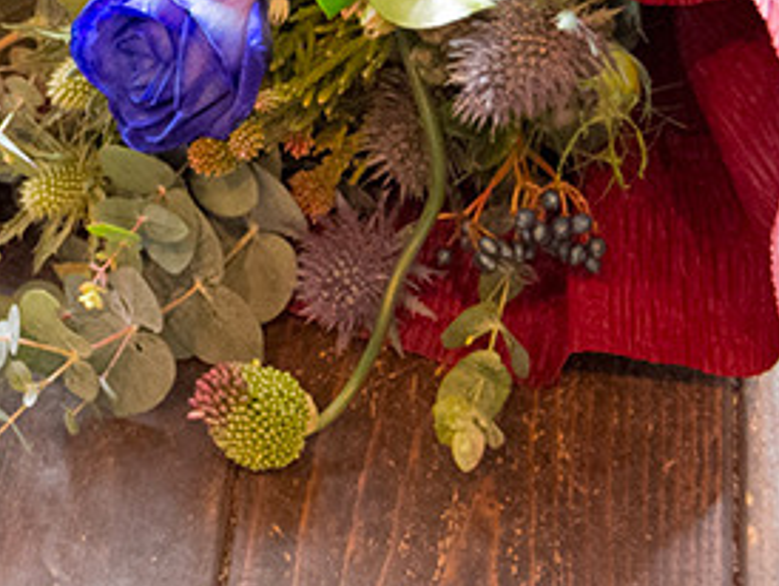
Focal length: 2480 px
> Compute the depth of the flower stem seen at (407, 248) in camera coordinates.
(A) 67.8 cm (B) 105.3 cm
(A)
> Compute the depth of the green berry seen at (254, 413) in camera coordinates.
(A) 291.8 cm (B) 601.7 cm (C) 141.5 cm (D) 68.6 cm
(D)
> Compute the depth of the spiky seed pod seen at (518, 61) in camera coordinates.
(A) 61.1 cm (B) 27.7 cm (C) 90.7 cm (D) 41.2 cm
(A)
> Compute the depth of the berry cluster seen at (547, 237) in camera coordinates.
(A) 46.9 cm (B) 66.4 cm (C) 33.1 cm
(B)
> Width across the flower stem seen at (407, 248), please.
0.4 cm
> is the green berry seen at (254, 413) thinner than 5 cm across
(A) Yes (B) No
(A)
